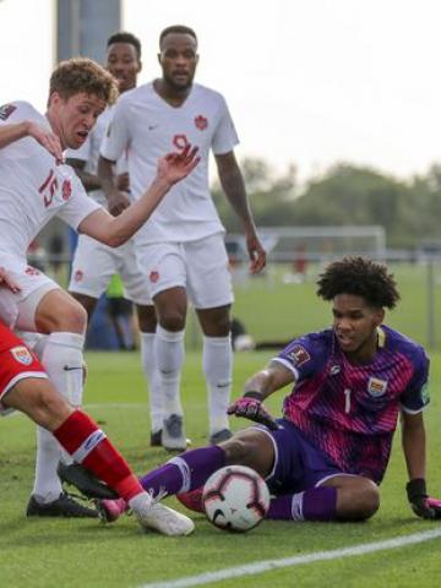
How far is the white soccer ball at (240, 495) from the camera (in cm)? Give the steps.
Edges: (201, 498), (270, 498)
Actual size: about 29.4 cm
Size in pixels = 270 - 201 = 69 px
Focal length: about 3280 px
Depth = focal length * actual size / size in pixels = 3280 * 29.4 / 69 = 1397.6 cm
